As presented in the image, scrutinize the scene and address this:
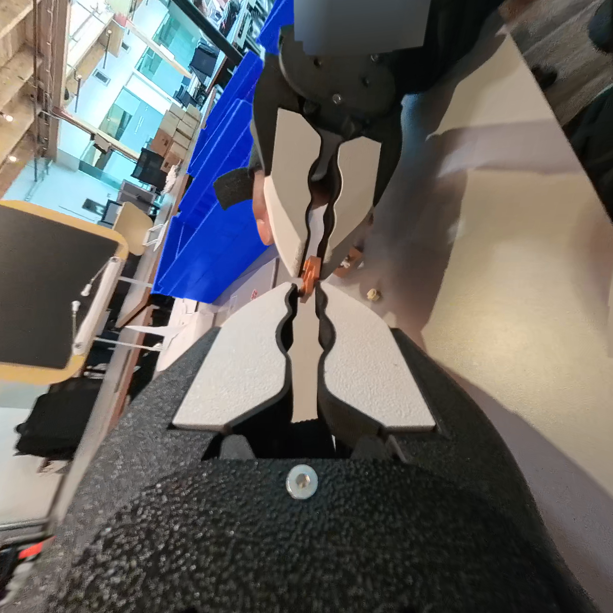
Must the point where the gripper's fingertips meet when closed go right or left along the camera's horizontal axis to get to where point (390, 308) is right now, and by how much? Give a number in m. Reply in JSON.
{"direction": "right", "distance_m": 0.069}

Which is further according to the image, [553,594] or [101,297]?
[101,297]

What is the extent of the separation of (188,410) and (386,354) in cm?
6.0

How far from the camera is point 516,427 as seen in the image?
13.2cm

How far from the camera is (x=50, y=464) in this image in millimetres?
2845

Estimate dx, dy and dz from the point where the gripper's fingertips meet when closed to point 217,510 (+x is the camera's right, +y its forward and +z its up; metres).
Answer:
(-0.015, -0.098, -0.047)

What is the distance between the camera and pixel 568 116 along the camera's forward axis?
33.36 inches

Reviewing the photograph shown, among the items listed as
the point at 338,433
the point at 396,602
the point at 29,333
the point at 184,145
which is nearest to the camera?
the point at 396,602

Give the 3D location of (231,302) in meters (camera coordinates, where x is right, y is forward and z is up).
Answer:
(-0.125, 0.430, 0.007)

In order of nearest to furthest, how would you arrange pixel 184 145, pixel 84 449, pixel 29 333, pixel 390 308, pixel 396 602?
1. pixel 396 602
2. pixel 390 308
3. pixel 29 333
4. pixel 84 449
5. pixel 184 145

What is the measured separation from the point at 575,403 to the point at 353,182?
0.156 meters

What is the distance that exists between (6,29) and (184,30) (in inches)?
105.19

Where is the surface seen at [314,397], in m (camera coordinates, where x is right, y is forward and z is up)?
(0.007, 0.235, -0.083)

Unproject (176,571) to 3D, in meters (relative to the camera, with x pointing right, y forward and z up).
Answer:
(-0.020, 0.039, -0.040)

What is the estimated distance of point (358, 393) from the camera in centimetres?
7.0

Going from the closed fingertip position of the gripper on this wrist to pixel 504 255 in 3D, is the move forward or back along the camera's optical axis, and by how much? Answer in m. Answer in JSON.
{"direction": "forward", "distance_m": 0.018}

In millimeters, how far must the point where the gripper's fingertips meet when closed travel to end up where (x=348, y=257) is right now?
119

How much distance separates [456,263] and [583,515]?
0.140 m

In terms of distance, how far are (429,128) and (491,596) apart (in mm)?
302

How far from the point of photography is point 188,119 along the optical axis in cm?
261.5

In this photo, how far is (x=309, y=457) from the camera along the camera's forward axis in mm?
213

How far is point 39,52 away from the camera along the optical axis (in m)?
4.807

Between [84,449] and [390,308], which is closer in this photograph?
[390,308]

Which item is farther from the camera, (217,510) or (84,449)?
(84,449)

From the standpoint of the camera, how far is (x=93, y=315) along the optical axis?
52.2cm

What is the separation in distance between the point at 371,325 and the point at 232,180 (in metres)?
0.159

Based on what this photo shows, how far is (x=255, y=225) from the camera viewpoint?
35.9 centimetres
